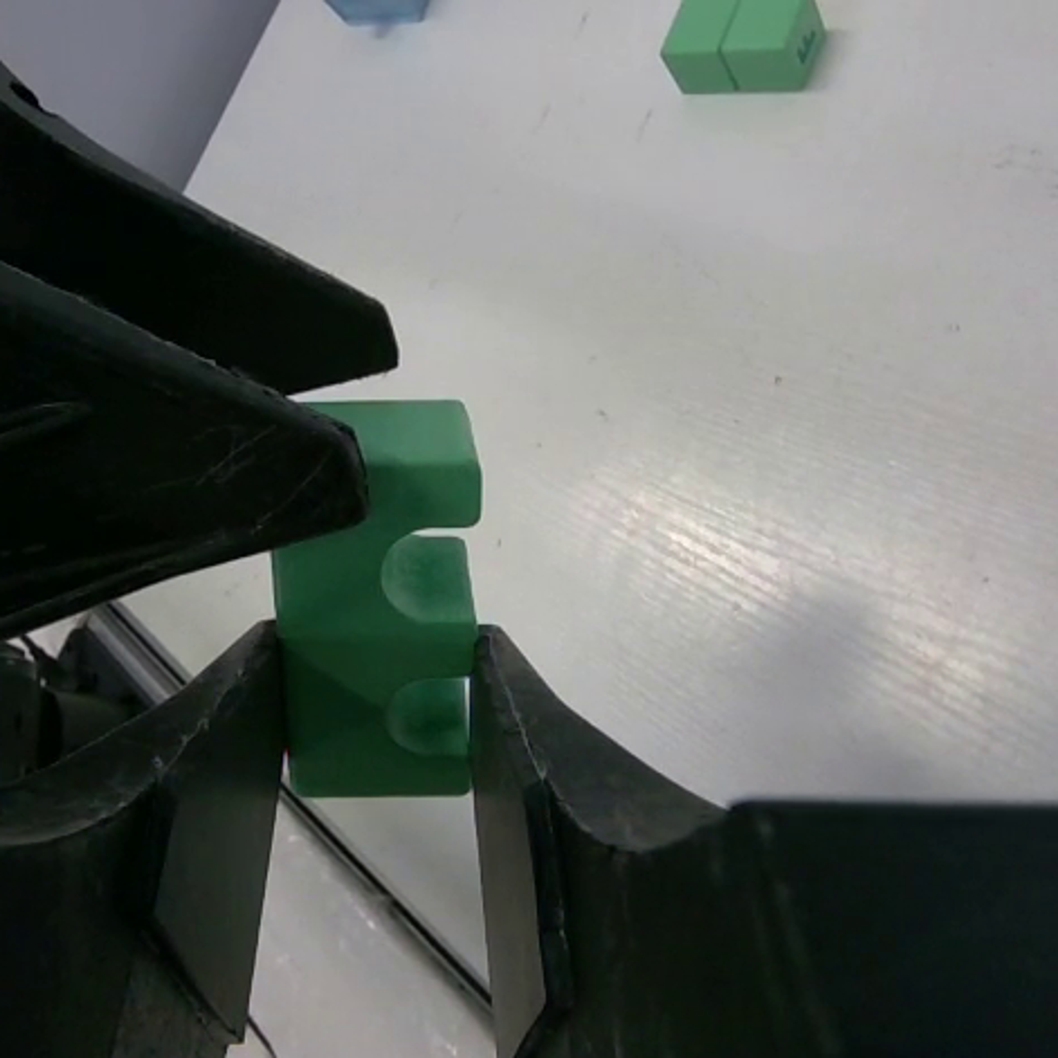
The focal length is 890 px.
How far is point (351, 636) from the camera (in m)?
0.129
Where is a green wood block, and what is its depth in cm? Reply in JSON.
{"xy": [776, 39], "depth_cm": 36.9}
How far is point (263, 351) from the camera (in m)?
0.160
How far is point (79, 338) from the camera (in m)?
0.103
